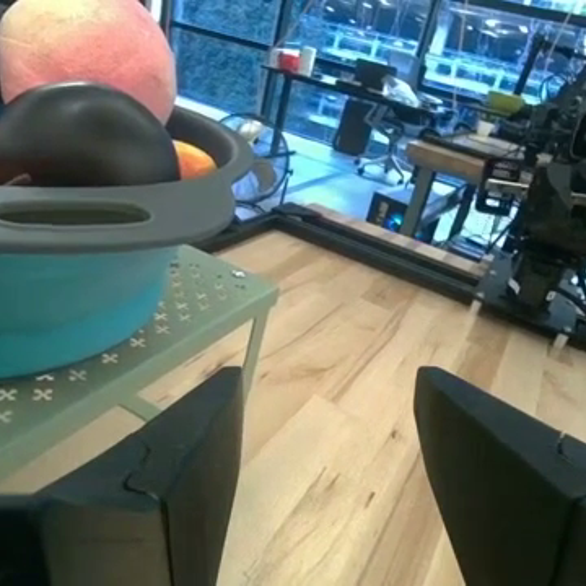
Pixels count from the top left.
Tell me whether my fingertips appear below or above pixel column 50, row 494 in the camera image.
The fingertips appear above pixel column 50, row 494 in the camera image.
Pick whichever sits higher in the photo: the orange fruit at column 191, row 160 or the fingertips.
The orange fruit at column 191, row 160 is higher in the photo.
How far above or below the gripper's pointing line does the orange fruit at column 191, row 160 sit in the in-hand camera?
Shift 3.7 centimeters up to line up.
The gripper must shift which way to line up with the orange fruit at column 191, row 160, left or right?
I'm going with left.
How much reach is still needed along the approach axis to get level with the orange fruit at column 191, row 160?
9.9 centimeters.
